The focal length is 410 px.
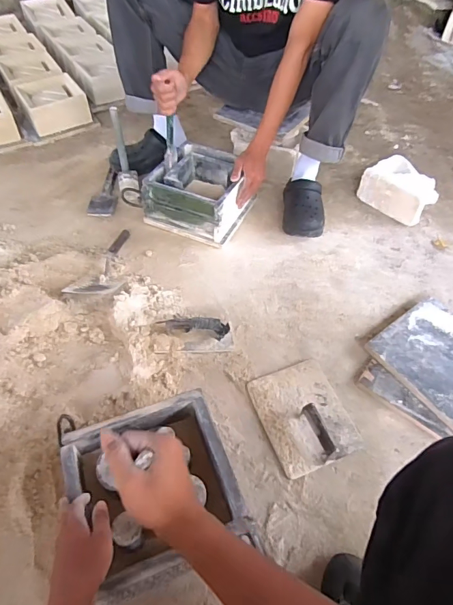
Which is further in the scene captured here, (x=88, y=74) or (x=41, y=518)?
(x=88, y=74)

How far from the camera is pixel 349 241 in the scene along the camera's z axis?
1.12 m

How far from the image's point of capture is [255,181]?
1.07m

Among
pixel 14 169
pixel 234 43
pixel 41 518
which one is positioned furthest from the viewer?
pixel 14 169

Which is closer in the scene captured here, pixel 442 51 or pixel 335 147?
pixel 335 147

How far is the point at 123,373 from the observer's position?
0.84 m

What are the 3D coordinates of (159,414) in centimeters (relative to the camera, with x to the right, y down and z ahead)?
(-11.3, 19.1, 69.7)

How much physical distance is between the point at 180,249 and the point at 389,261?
0.56 metres

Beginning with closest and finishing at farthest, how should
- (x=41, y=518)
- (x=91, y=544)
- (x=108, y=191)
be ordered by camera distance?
(x=91, y=544)
(x=41, y=518)
(x=108, y=191)

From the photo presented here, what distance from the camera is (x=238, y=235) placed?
1.10 m

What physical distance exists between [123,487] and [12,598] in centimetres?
45.0

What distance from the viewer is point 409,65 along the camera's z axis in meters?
2.00

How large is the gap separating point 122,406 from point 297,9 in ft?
3.11

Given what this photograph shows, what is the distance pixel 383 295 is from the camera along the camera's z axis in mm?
1024

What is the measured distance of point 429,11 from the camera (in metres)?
2.07

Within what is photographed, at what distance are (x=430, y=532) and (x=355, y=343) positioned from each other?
1.950ft

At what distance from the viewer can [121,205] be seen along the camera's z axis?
3.921 ft

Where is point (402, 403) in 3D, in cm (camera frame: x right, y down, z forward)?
(35.6, 20.5, 83.0)

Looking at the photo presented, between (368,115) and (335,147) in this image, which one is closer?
(335,147)

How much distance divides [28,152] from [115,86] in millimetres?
409

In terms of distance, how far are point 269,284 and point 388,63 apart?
5.626ft

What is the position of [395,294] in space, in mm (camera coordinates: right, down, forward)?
(427, -20, 1034)

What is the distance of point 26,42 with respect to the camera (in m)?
1.74
